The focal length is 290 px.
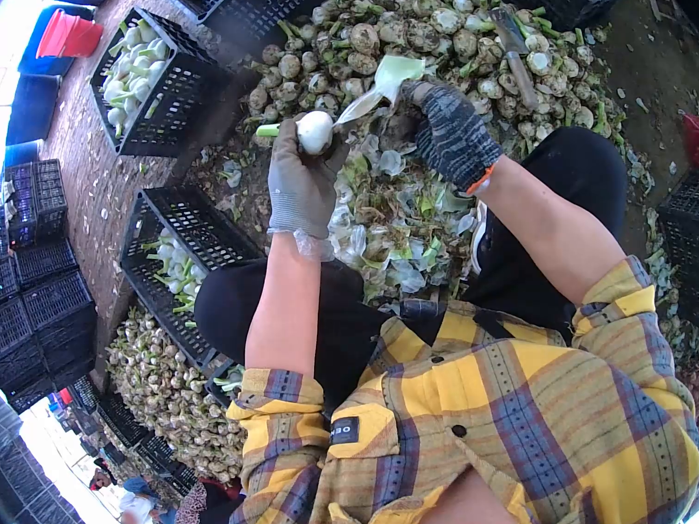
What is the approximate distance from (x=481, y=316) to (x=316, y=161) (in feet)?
0.936

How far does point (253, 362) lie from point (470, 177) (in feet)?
0.951

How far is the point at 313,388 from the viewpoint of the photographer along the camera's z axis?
0.950ft

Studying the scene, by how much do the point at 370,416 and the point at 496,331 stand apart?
8.09 inches

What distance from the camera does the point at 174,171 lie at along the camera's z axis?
0.739m

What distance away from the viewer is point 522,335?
31.6 cm

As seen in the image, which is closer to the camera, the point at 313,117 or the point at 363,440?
the point at 363,440

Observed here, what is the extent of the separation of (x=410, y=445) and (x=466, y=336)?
0.172 meters

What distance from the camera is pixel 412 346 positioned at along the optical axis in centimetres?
35.3

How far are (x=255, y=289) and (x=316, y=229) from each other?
0.102 m

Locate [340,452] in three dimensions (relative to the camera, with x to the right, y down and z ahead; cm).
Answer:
(-0.8, 15.6, 19.5)

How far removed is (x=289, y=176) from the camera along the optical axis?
0.263 m

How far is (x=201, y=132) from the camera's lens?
69.5cm

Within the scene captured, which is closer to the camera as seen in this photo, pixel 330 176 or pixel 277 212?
pixel 277 212

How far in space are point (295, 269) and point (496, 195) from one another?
205 mm

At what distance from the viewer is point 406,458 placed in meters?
0.186

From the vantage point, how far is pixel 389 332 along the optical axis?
39.8cm

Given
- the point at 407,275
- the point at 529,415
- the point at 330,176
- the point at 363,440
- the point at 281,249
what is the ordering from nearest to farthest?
1. the point at 529,415
2. the point at 363,440
3. the point at 281,249
4. the point at 330,176
5. the point at 407,275

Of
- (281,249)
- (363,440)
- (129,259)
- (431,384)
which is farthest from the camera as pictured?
(129,259)

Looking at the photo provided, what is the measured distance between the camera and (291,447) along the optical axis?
8.36 inches

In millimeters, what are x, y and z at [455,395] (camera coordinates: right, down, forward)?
(92, 118, 218)

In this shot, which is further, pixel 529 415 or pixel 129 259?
pixel 129 259

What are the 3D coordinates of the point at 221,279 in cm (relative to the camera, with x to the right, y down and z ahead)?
(-15.5, 2.2, 32.0)
